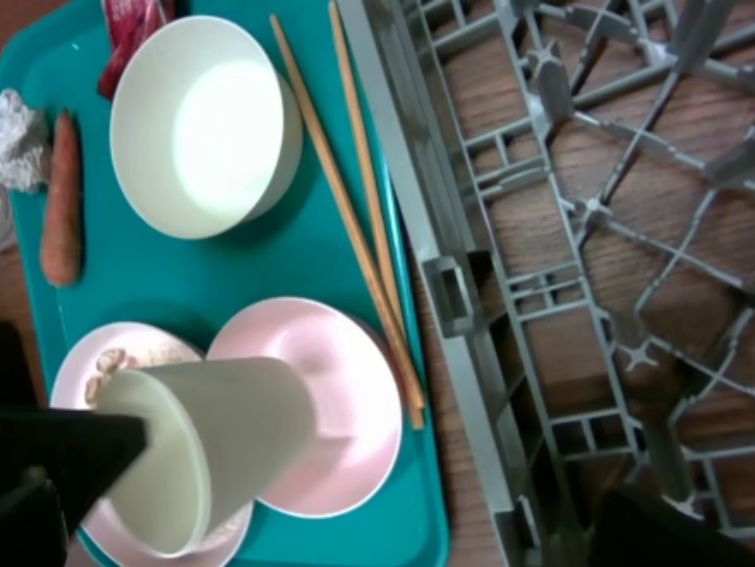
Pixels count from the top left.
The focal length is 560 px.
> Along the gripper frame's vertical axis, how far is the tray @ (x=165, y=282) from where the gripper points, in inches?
down 3 inches
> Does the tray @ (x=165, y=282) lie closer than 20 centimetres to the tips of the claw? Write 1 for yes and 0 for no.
0
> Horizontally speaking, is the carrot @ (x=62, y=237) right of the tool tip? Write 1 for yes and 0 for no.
0
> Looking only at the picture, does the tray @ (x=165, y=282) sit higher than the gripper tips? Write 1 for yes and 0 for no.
1
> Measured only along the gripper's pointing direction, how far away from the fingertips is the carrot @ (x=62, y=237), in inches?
12 inches
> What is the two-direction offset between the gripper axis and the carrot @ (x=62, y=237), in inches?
left 7 inches, down 2 inches
